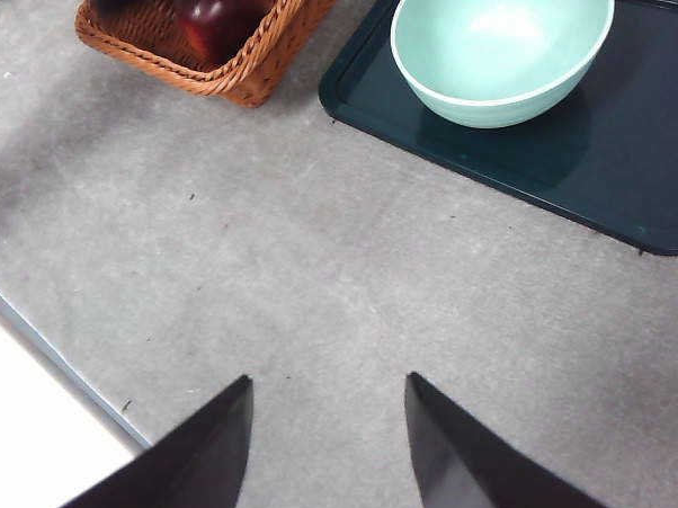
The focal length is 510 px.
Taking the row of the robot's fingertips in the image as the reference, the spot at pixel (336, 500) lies below it.
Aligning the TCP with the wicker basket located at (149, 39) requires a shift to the left.
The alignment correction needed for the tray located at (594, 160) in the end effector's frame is 16 centimetres right and 2 centimetres up.
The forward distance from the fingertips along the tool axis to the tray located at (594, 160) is 20 centimetres.
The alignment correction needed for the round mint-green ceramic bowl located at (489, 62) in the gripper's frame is 11 centimetres right and 8 centimetres up.
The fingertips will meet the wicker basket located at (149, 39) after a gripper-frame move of 15 centimetres left, 10 centimetres up and 38 centimetres forward.
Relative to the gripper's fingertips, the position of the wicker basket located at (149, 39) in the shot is higher.
